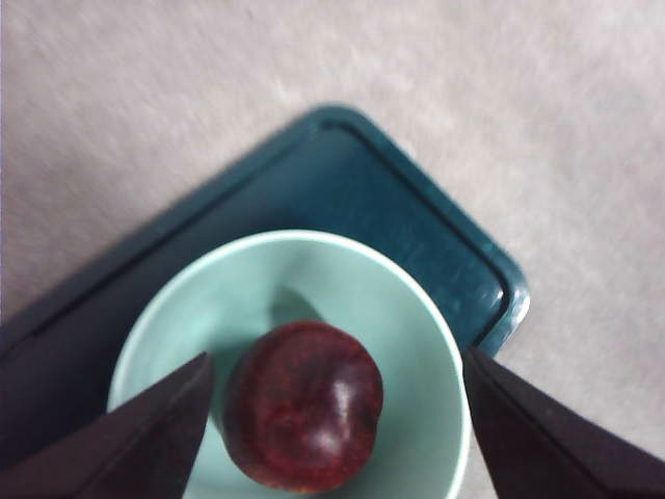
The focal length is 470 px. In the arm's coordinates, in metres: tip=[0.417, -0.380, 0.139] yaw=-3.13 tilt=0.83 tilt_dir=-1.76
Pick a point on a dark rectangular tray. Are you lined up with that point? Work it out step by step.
Dark rectangular tray: at (328, 174)
Going straight down, the gripper lands at: (319, 388)
Offset right in the image ~ 0.013 m
Offset up in the image ~ 0.124 m
Image right, in the arm's axes = (cos(yaw), sin(yaw)) = (cos(-3.13), sin(-3.13)) = (-1.000, -0.012)
Image up, in the arm's axes = (-sin(yaw), cos(yaw)) = (0.012, -1.000)
Move = offset right * image right + offset up * image up = 0.013 * (-1.000, -0.012) + 0.124 * (0.012, -1.000) = (-0.012, -0.124) m
New position = tip + move = (0.417, -0.380) + (-0.012, -0.124) = (0.405, -0.504) m
Distance to move = sqrt((-0.012)**2 + (-0.124)**2) = 0.125 m
Lined up (within 0.02 m)? 0.125 >= 0.02, so no
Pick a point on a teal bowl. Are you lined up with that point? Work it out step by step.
Teal bowl: at (268, 280)
Going straight down, the gripper lands at: (319, 388)
Offset right in the image ~ -0.017 m
Offset up in the image ~ 0.050 m
Image right, in the arm's axes = (cos(yaw), sin(yaw)) = (cos(-3.13), sin(-3.13)) = (-1.000, -0.012)
Image up, in the arm's axes = (-sin(yaw), cos(yaw)) = (0.012, -1.000)
Move = offset right * image right + offset up * image up = -0.017 * (-1.000, -0.012) + 0.050 * (0.012, -1.000) = (0.018, -0.050) m
New position = tip + move = (0.417, -0.380) + (0.018, -0.050) = (0.435, -0.430) m
Distance to move = sqrt(0.018**2 + (-0.050)**2) = 0.053 m
Lined up (within 0.02 m)? 0.053 >= 0.02, so no
